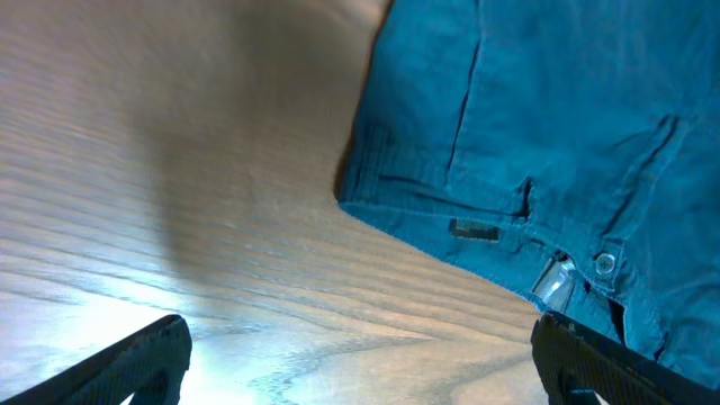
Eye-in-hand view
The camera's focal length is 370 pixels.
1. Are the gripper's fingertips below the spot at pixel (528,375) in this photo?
No.
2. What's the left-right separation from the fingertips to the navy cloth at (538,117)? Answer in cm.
It comes to 13.2 centimetres to the right.
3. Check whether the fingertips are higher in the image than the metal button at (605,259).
No.
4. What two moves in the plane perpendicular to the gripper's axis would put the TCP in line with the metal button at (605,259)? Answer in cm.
Go 19.1 centimetres to the right and 9.2 centimetres down.
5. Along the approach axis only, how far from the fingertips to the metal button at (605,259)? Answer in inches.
Still 6.5 inches.
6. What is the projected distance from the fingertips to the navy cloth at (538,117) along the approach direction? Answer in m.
The navy cloth at (538,117) is 0.202 metres ahead.
